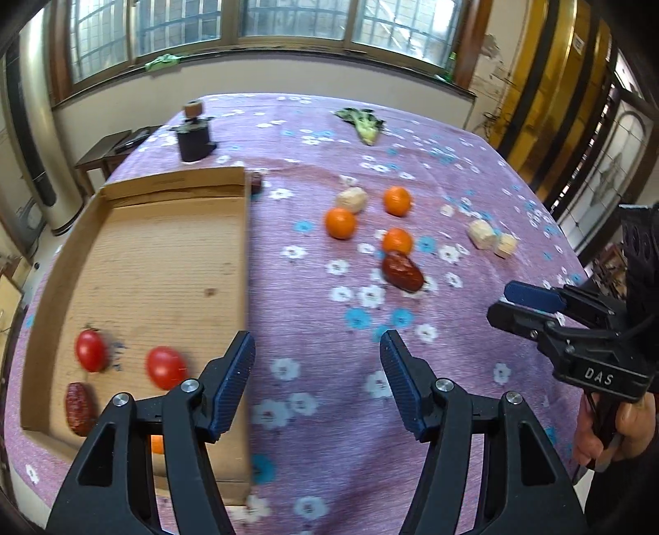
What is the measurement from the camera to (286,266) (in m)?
0.23

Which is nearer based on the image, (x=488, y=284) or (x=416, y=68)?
(x=488, y=284)

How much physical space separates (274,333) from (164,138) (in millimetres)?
433

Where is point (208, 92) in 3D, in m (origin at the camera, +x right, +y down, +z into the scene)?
(-0.582, -0.947, 1.022)

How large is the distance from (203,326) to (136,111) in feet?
5.30

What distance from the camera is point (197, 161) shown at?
33.8cm

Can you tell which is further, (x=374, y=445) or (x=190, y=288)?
(x=190, y=288)

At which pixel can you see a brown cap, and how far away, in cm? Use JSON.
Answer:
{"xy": [193, 108], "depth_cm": 28.9}

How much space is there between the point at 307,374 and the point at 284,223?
160mm

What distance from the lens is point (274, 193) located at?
0.30 meters

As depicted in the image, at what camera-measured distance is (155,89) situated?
93.0cm

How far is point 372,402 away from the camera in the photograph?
166 millimetres

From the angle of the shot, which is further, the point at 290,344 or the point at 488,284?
the point at 488,284

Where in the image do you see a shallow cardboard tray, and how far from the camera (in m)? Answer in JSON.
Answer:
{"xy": [164, 264], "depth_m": 0.214}

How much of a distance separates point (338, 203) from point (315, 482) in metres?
0.27

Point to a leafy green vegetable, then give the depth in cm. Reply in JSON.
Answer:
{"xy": [364, 124], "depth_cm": 44.3}

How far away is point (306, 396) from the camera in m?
0.17

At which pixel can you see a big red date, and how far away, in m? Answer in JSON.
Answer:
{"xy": [403, 272], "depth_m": 0.219}

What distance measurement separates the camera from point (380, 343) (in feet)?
0.37

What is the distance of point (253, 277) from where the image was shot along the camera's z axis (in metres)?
0.22

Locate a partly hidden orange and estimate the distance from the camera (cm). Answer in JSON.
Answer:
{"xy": [157, 445], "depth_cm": 10.7}

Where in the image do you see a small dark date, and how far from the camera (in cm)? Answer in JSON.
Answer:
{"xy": [256, 183], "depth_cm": 29.0}

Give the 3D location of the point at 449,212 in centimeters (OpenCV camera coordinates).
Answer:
(19.0, -8.2, 32.2)
